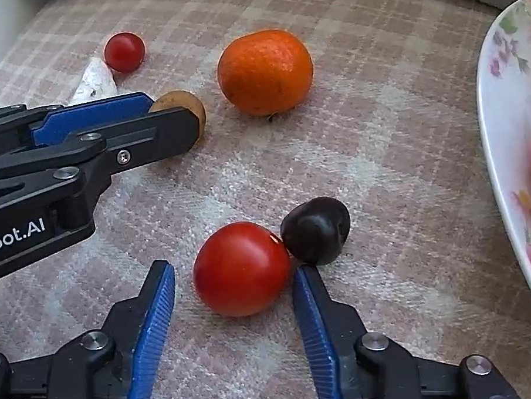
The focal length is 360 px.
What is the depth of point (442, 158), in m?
0.127
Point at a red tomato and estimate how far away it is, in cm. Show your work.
Location: (242, 267)
Edge pixels: (213, 311), (267, 230)
Size in pixels = sqrt((267 - 213)^2 + (311 - 230)^2) = 97 px
Actual size ≈ 3.2 cm
Distance from the camera = focal length * actual size / size in pixels = 360 * 3.2 / 97 = 11.9 cm
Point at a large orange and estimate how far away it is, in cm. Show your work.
Location: (264, 70)
Edge pixels: (218, 84), (311, 61)
Size in pixels = sqrt((311 - 218)^2 + (84 - 61)^2) = 96 px
Actual size ≈ 4.0 cm
Distance from the camera = focal length * actual size / size in pixels = 360 * 4.0 / 96 = 15.0 cm
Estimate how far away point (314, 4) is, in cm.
18.7
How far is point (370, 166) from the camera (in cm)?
13.7
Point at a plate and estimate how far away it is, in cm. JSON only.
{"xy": [522, 36], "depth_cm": 10.5}
